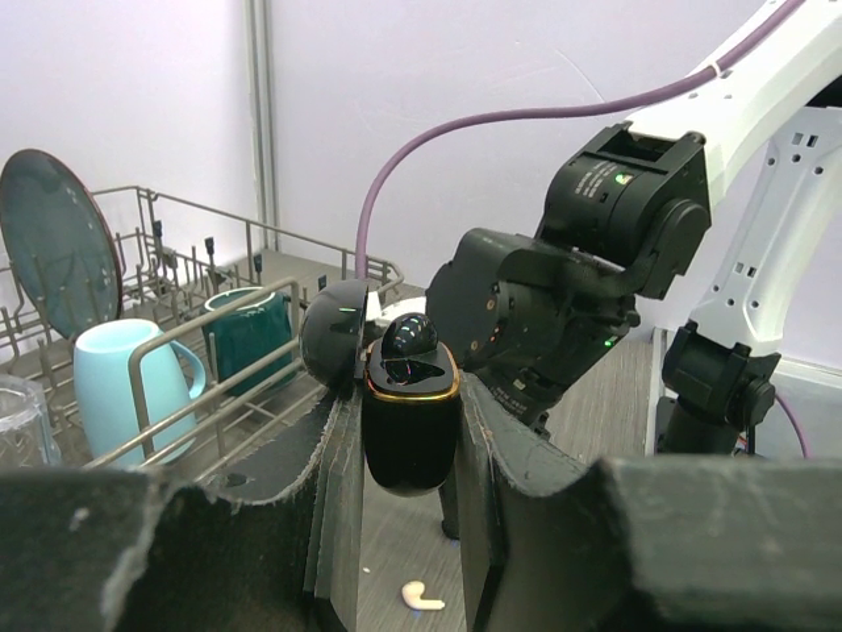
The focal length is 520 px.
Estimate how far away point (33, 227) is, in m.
0.55
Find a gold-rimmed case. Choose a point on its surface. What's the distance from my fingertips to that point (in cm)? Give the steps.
Where the fingertips would meet: pixel (410, 382), depth ≈ 14.9 cm
Gold-rimmed case: pixel (409, 428), depth ≈ 10.9 cm
Forward = object depth - fingertip depth = 10.9 - 14.9 = -4.0 cm
Right of the fingertips ≈ 0.1 cm
Down from the fingertips ≈ 0.5 cm
Total distance = sqrt(forward^2 + right^2 + down^2) = sqrt((-4.0)^2 + 0.1^2 + 0.5^2) = 4.0 cm
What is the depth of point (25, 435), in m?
0.33
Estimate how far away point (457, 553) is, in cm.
41.0
